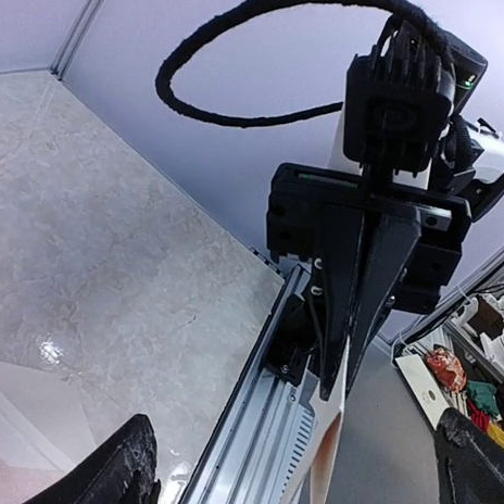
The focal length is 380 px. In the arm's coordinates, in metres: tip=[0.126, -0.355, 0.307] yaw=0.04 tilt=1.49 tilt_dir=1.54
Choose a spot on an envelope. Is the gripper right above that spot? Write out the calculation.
Envelope: at (7, 423)
Spot straight below the gripper: below the picture
Gap right in the picture ≈ -0.093 m
Gap up in the picture ≈ 0.078 m
Picture right, in the arm's axes = (cos(yaw), sin(yaw)) = (cos(0.04), sin(0.04)) = (0.999, 0.040)
Picture up, in the arm's axes = (-sin(yaw), cos(yaw)) = (-0.040, 0.999)
Move = gap right · picture right + gap up · picture up = -0.093 · (0.999, 0.040) + 0.078 · (-0.040, 0.999) = (-0.096, 0.074) m
Target = tip + move = (0.126, -0.355) + (-0.096, 0.074) = (0.030, -0.281) m
Distance to move = √((-0.096)² + 0.074²) = 0.121 m
Lined up (within 0.02 m)? 0.121 ≥ 0.02, so no
